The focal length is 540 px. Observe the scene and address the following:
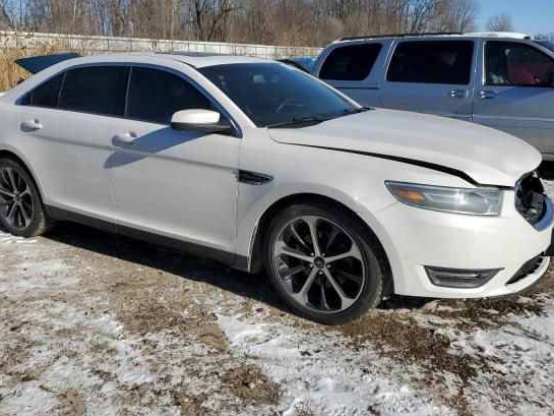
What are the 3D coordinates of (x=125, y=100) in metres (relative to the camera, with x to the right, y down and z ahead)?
(-1.09, -0.78, 3.86)

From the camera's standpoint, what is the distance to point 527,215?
3.08 meters

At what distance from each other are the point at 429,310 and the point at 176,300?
1.59 m

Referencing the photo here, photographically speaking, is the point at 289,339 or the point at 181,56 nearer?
the point at 289,339

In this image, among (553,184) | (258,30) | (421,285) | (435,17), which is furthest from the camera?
(435,17)

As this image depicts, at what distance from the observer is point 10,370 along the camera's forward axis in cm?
273

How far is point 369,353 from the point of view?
113 inches

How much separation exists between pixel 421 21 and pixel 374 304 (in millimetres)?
80040

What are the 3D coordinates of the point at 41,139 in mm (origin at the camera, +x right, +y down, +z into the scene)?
(-1883, -544, 4262)

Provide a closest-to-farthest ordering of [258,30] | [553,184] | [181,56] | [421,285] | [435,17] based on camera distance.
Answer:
1. [421,285]
2. [181,56]
3. [553,184]
4. [258,30]
5. [435,17]

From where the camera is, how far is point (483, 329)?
311cm

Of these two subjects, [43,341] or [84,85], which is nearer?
[43,341]

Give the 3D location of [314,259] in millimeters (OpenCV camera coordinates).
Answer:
(217, 299, 3149)

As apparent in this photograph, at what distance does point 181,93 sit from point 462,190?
1912mm

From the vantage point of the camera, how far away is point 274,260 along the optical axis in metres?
3.25

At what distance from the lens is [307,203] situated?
10.0ft

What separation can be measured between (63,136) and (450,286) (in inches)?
117

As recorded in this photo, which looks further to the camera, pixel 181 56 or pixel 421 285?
pixel 181 56

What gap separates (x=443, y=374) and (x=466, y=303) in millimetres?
855

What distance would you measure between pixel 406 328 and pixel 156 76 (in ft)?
7.70

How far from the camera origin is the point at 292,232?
3.16 metres

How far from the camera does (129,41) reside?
2148cm

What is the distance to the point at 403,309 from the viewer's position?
335 centimetres
